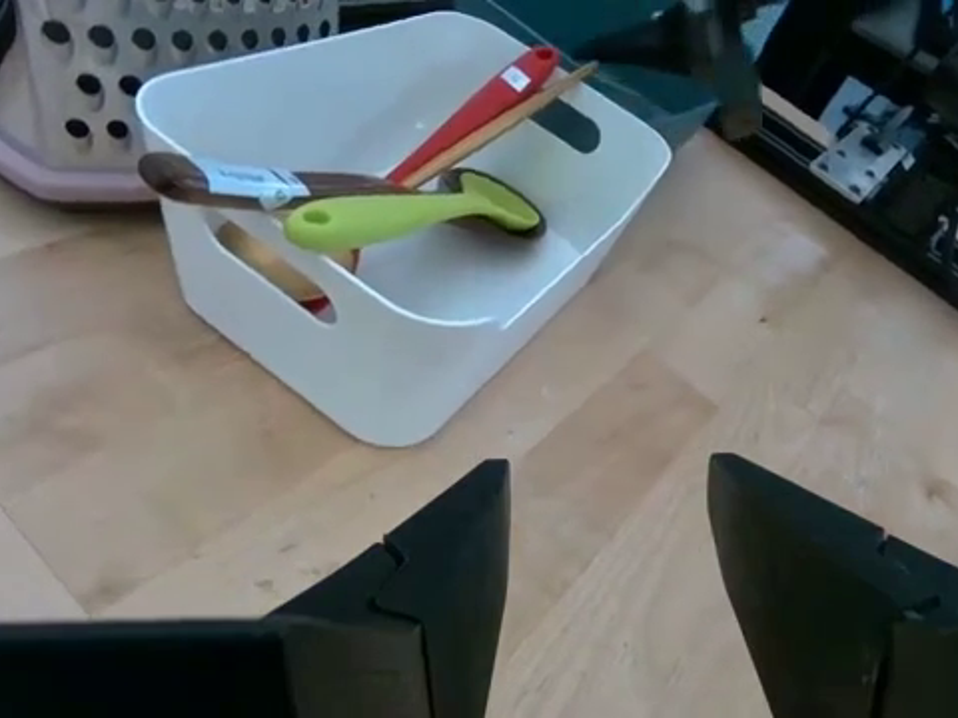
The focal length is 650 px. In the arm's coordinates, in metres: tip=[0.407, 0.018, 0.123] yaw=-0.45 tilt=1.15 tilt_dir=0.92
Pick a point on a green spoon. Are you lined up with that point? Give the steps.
Green spoon: at (360, 220)
Spot straight below the gripper: (412, 697)
Offset right in the picture ~ -0.052 m
Offset up in the picture ~ 0.104 m
Picture right, in the arm's axes = (cos(yaw), sin(yaw)) = (cos(-0.45), sin(-0.45)) = (0.900, -0.435)
Picture up, in the arm's axes = (-sin(yaw), cos(yaw)) = (0.435, 0.900)
Move = offset right * picture right + offset up * picture up = -0.052 * (0.900, -0.435) + 0.104 * (0.435, 0.900) = (-0.002, 0.116) m
New position = tip + move = (0.407, 0.018) + (-0.002, 0.116) = (0.405, 0.134) m
Length of the move = sqrt((-0.002)**2 + 0.116**2) = 0.116 m
Lined up (within 0.02 m)? 0.116 >= 0.02, so no
